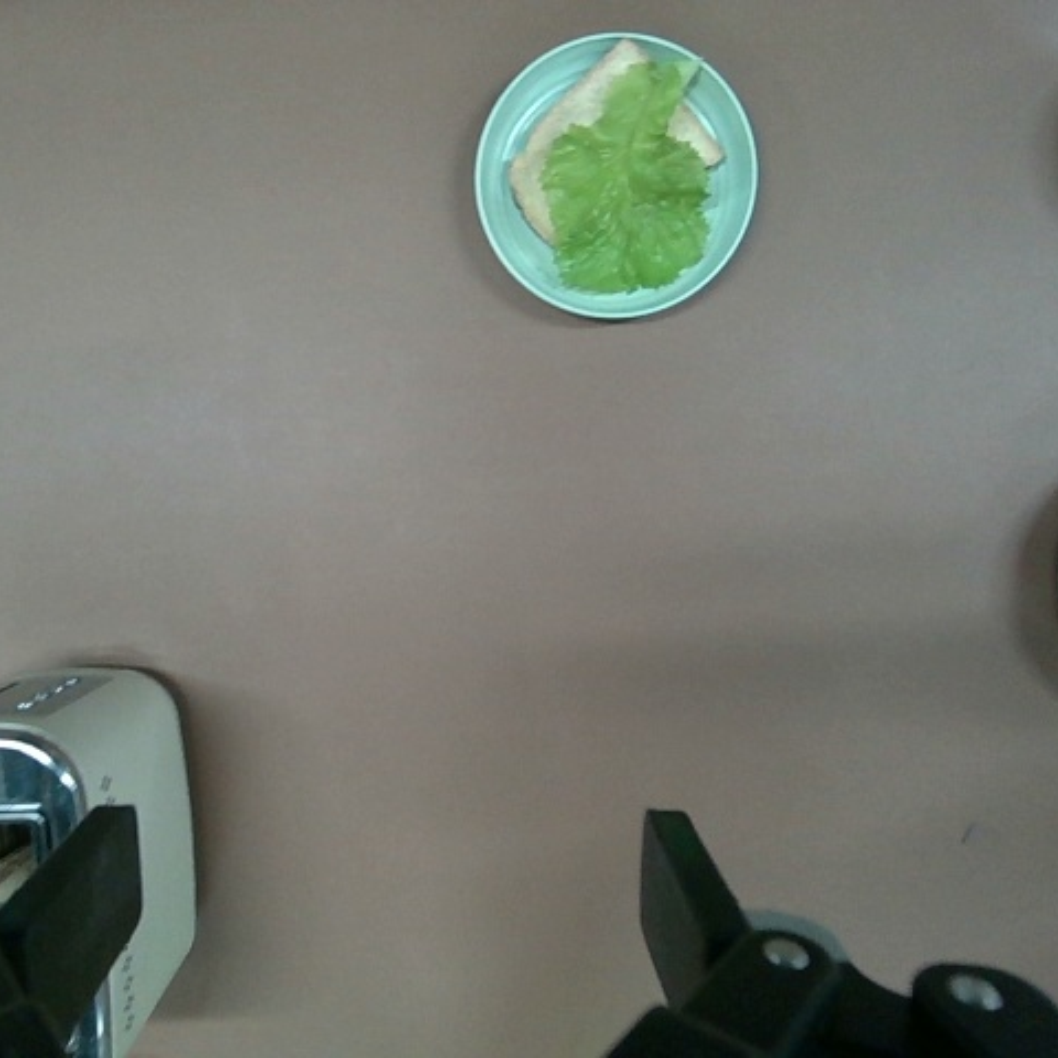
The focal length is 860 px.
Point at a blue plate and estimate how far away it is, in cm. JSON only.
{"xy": [552, 76], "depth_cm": 61.5}
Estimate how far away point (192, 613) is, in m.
0.663
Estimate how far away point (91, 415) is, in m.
0.657
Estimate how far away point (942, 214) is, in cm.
62.0
